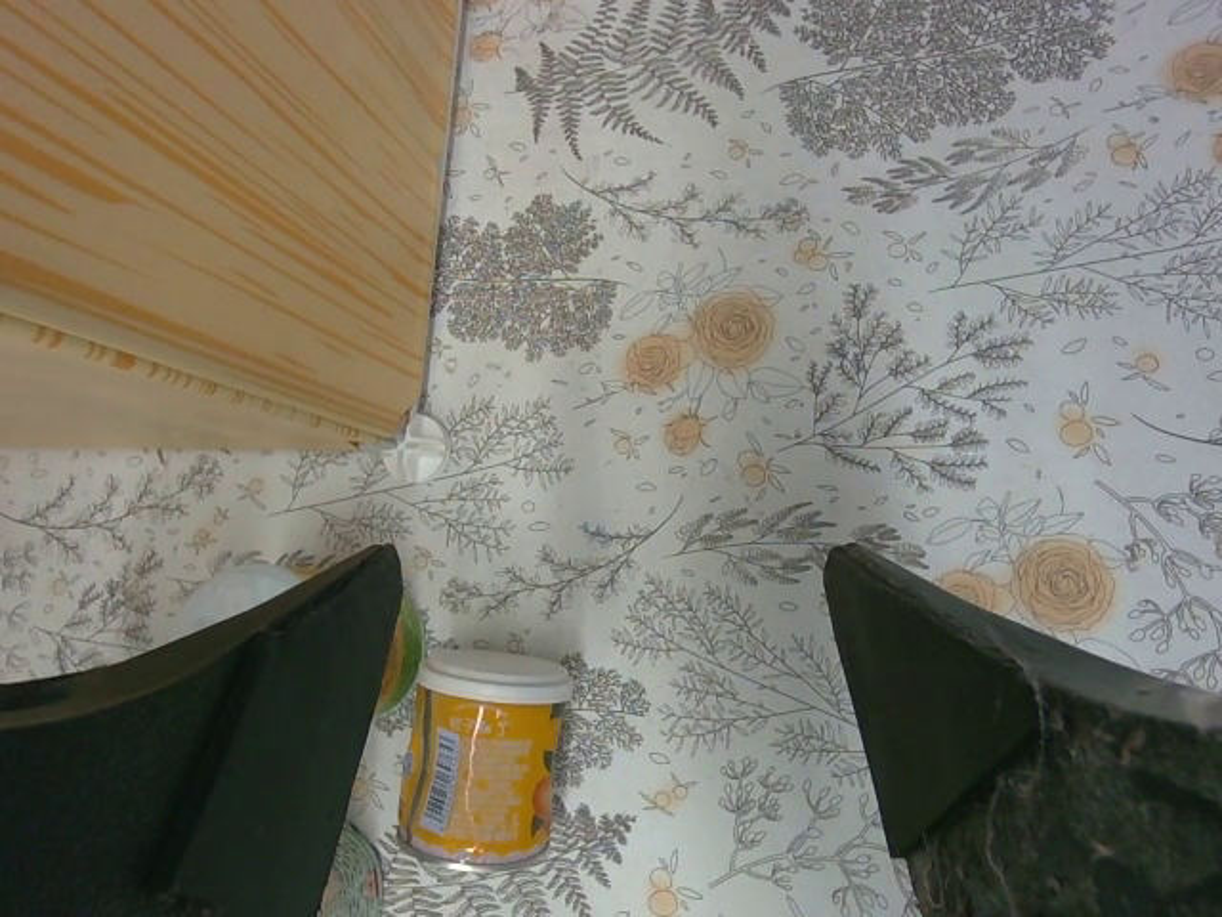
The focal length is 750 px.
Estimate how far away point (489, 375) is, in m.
0.38
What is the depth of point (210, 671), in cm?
8.6
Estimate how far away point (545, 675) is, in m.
0.31
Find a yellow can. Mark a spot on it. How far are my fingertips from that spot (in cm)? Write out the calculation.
Where the fingertips would meet: at (614, 560), depth ≈ 14.9 cm
Yellow can: at (489, 707), depth ≈ 29.0 cm
Ahead = object depth − fingertip depth = 29.0 − 14.9 = 14.1 cm
Right of the fingertips ≈ -4.9 cm
Down from the fingertips ≈ 7.5 cm
Distance = √(ahead² + right² + down²) = √(14.1² + (-4.9)² + 7.5²) = 16.7 cm
